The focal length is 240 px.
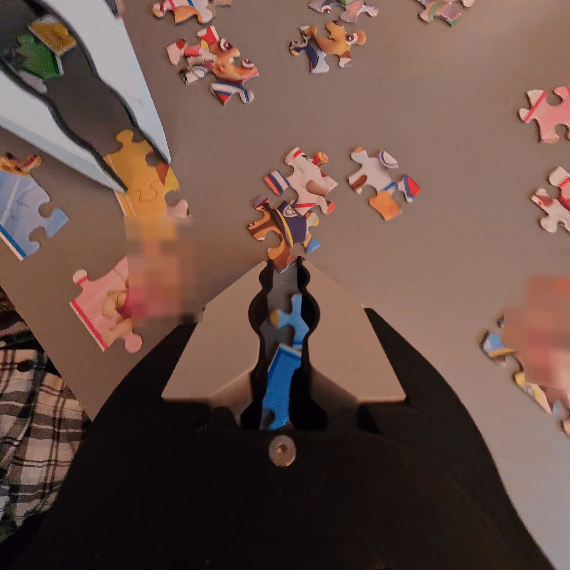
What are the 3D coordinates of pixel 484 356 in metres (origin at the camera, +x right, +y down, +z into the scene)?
(0.123, 0.044, 0.148)

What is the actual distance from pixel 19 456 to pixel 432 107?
47.6cm

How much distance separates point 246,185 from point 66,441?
1.039 feet

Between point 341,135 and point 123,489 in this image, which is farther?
point 341,135

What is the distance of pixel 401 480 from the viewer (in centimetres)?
4.5

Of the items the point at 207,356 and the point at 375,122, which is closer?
the point at 207,356

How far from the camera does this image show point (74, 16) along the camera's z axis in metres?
0.102

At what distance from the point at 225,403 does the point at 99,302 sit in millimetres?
135

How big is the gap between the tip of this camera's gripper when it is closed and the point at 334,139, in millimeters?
95

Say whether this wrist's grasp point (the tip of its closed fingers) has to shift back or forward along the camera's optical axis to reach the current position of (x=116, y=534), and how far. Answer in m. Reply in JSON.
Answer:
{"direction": "back", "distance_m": 0.113}

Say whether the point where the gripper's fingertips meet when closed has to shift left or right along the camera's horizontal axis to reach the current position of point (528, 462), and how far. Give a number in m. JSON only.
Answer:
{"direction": "right", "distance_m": 0.142}

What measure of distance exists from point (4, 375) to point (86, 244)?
0.578 ft

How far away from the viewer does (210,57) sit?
172 mm

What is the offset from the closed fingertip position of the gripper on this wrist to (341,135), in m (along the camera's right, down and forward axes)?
(0.039, -0.090, 0.015)

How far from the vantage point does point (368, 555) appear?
37 mm

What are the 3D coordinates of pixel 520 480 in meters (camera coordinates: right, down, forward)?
(0.137, 0.113, 0.139)

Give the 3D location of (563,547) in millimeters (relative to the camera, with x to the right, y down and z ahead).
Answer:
(156, 147, 134)

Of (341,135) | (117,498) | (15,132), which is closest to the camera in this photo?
(117,498)

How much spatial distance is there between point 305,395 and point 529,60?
0.288 metres

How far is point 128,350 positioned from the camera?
0.484 feet

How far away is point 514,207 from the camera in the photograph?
6.35 inches

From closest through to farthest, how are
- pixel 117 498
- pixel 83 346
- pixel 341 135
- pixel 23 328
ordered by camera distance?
pixel 117 498 → pixel 83 346 → pixel 341 135 → pixel 23 328

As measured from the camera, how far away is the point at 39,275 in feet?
0.501

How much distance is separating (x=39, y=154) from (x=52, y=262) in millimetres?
77

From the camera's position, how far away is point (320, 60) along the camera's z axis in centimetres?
17.4

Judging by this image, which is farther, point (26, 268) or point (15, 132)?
point (26, 268)

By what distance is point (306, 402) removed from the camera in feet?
0.474
